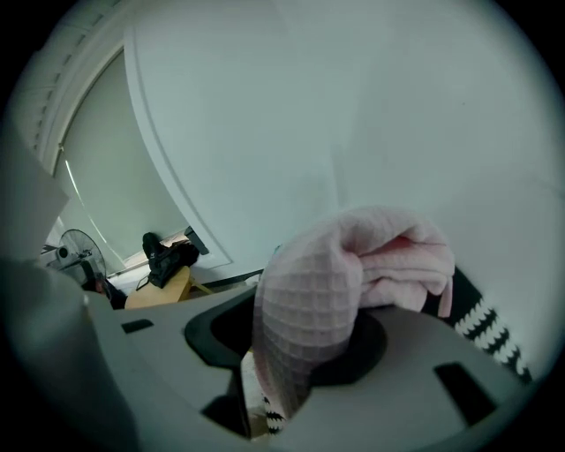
What distance is the spot at <215, 134> from the camera at? In cm, please. Just the number. 57.9
What's the depth of the spot at <383, 122> in this frame? In cm, please. Just the number. 52.0
From the spot at <383, 122>, how far is the spot at <170, 230>? In cm, please. Just the number. 180.4
From where this photo was taken, how far away is the spot at <170, 230>? In cm, please. Just the number. 103.8
Camera-to-spot at <377, 139> range? In cm, please. Just the number. 57.6
Estimate the camera's range to the spot at <229, 219>. In cm, please. Just the number. 84.1
Where along the depth axis is the spot at <359, 201>, counting from the camera? In cm, please. Just the number. 78.5
Are the camera and the spot at <225, 157> more than 150 cm apart? no
